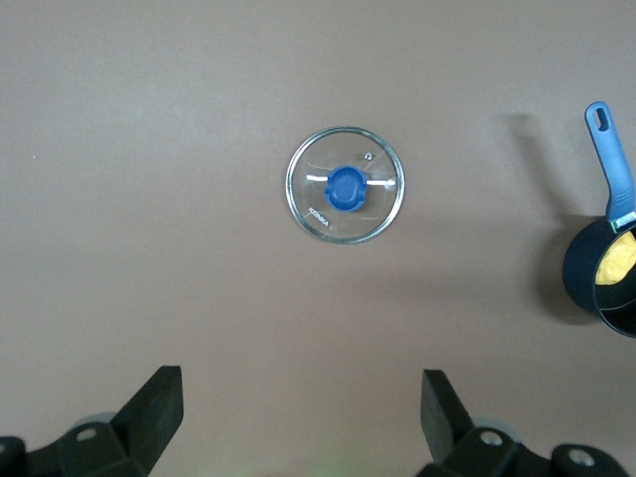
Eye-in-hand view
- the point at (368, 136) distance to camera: 23.1 inches
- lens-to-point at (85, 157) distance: 23.6 inches
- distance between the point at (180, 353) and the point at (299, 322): 7.7 inches
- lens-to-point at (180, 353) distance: 25.6 inches
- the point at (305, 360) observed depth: 25.6 inches
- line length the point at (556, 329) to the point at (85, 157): 30.3 inches
